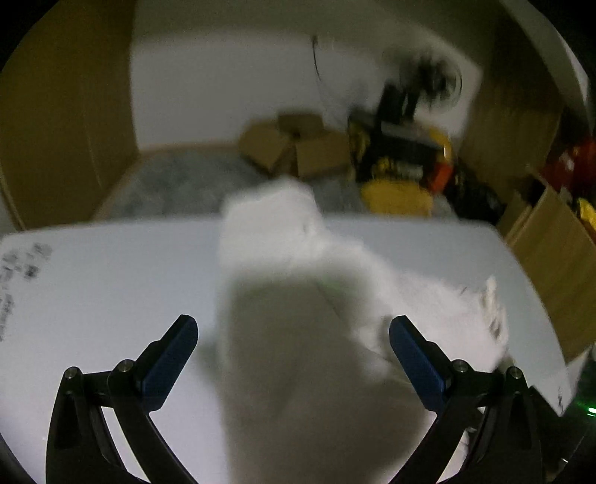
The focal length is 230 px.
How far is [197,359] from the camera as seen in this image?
0.639ft

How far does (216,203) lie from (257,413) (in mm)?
865

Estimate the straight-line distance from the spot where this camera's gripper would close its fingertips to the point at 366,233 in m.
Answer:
0.274

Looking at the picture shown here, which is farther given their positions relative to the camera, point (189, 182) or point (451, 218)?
point (451, 218)

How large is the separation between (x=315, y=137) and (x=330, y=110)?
1.700 ft

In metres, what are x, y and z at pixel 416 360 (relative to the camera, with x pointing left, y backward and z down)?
(-0.050, -0.077, 0.045)

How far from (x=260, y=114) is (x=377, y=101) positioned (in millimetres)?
786

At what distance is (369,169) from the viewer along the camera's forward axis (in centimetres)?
119.0

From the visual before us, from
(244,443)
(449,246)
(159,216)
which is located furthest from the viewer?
(159,216)

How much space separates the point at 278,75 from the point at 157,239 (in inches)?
49.24

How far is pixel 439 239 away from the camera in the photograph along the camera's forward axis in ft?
1.289

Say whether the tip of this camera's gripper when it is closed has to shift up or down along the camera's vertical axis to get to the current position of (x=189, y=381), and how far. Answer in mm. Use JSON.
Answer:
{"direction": "down", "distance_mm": 90}

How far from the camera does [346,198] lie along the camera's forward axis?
107.2 cm

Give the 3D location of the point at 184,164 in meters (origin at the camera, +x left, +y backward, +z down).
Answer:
(0.602, -1.091, -0.477)

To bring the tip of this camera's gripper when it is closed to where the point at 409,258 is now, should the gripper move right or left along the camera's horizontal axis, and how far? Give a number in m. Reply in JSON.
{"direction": "right", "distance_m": 0.192}

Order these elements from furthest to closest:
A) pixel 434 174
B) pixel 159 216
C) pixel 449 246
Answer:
pixel 434 174 > pixel 159 216 > pixel 449 246

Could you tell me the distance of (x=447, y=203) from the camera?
1.331 m

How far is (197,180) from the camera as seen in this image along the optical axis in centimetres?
99.5

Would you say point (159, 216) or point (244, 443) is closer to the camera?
point (244, 443)

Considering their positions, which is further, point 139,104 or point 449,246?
point 139,104

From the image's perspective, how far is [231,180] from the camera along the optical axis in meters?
1.021

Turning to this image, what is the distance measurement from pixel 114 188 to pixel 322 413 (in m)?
1.311

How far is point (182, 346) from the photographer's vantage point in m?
0.087

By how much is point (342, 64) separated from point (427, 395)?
153.8 cm

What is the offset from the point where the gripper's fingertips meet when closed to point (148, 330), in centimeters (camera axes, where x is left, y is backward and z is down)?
(14.9, -5.9, 4.6)

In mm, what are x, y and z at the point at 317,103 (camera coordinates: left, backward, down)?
(-144, -1210, -922)

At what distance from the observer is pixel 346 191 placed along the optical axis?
1116 millimetres
